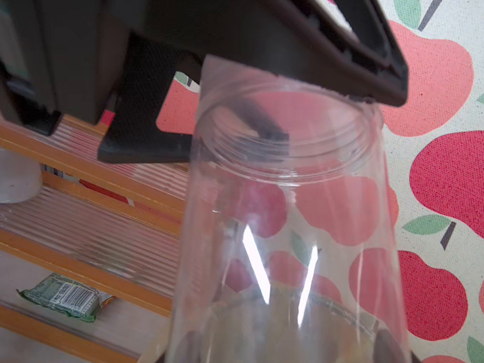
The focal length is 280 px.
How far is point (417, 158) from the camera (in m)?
0.437
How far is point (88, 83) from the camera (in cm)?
6.5
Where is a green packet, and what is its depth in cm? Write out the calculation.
Pixel: (63, 293)
Opposite edges: (37, 285), (98, 309)
Size in pixels = sqrt((98 - 37)^2 + (309 - 285)^2) = 66 px
Physical size: about 10.5 cm
Distance = focal length * physical size / size in pixels = 280 * 10.5 / 66 = 44.5 cm
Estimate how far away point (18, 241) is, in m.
0.343
